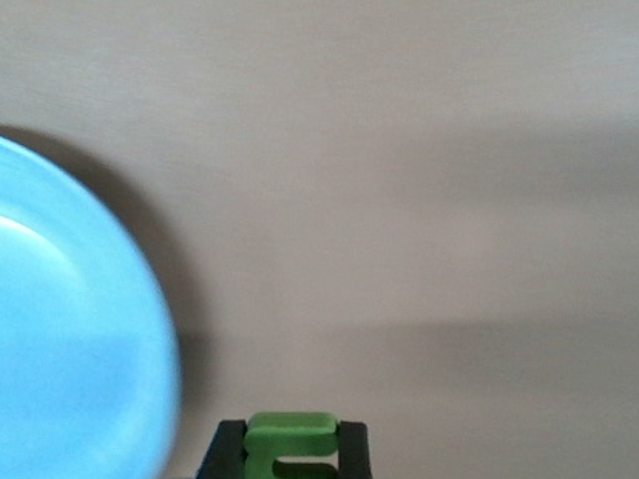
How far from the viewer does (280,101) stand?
9.65 inches

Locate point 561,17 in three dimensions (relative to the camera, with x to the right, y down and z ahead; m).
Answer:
(0.094, -0.086, 0.231)

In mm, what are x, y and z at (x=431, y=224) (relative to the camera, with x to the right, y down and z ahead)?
(47, -6, 249)

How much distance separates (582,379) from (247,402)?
0.148 meters

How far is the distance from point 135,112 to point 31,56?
4.9cm

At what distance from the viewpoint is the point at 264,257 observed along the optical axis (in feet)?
0.842

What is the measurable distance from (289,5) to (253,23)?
0.63 inches

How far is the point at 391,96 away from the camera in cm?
24.1

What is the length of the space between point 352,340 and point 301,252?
0.045m

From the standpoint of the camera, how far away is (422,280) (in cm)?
25.4

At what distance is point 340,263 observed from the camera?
0.836 ft

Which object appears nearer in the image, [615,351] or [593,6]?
[593,6]

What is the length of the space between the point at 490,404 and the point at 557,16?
0.534 ft

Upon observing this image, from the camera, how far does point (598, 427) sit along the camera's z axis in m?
0.259

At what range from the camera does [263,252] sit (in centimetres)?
25.7

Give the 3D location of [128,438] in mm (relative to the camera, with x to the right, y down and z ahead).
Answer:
(-85, 88, 264)

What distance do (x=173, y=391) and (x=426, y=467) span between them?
119 millimetres

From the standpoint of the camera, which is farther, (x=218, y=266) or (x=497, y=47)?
(x=218, y=266)

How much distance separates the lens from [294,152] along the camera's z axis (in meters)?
0.248

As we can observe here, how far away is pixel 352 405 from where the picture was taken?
0.872ft
